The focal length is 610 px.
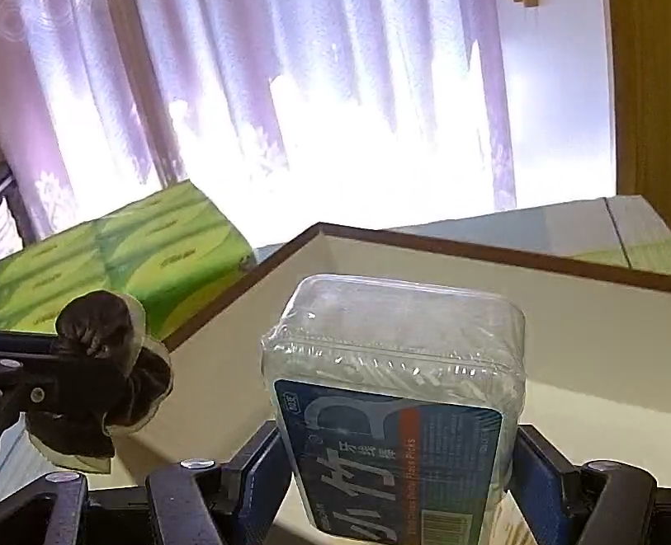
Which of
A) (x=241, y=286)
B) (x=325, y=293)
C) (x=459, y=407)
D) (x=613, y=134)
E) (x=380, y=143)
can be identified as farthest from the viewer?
(x=380, y=143)

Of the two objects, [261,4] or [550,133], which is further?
[261,4]

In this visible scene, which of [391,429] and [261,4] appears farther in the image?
[261,4]

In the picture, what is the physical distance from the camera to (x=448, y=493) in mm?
120

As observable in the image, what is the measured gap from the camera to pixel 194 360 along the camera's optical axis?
426mm

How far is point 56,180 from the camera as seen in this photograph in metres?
1.640

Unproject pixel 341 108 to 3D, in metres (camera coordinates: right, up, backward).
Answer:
(0.010, 0.415, -1.525)

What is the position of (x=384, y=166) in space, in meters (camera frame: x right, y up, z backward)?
(0.125, 0.277, -1.597)

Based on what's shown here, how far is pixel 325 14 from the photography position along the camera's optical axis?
1.405 metres

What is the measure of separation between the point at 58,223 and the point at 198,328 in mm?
1471

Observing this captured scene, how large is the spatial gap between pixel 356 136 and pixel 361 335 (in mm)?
1488

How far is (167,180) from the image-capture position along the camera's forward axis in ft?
5.220

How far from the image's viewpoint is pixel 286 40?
57.27 inches

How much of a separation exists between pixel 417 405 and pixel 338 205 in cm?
156.9

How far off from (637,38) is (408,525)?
63.1 centimetres

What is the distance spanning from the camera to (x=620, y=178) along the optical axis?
669 mm

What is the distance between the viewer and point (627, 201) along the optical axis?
2.159 ft
